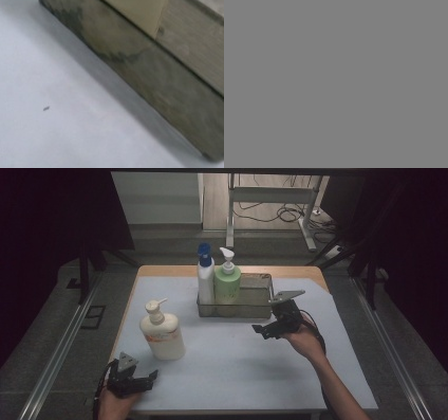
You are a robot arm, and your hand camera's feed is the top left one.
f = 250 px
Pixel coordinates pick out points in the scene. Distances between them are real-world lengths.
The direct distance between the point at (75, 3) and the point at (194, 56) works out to 133 millimeters.
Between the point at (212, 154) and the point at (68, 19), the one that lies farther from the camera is the point at (68, 19).
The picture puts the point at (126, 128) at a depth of 226 millimeters.
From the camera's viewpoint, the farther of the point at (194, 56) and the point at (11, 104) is the point at (194, 56).
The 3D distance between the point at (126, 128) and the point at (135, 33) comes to 86 millimeters.
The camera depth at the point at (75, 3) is 228 millimeters.
